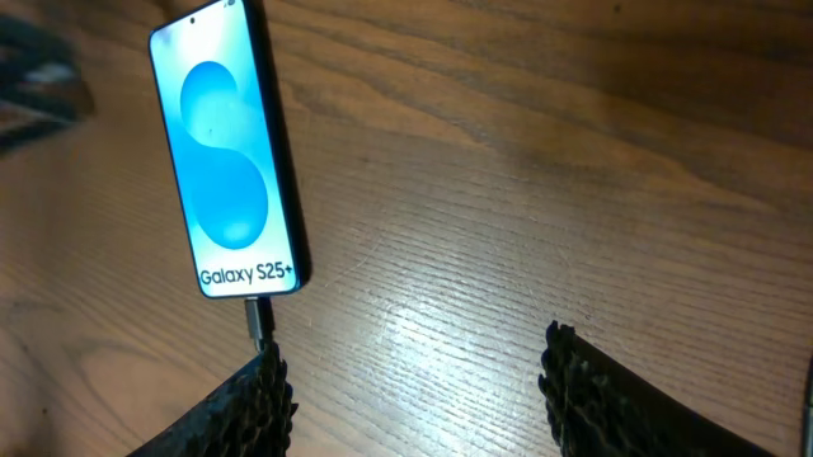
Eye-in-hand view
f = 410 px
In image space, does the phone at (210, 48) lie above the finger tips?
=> yes
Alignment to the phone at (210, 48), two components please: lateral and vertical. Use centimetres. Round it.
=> left by 10 cm; up by 7 cm
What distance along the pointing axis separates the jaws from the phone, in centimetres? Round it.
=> 16 cm
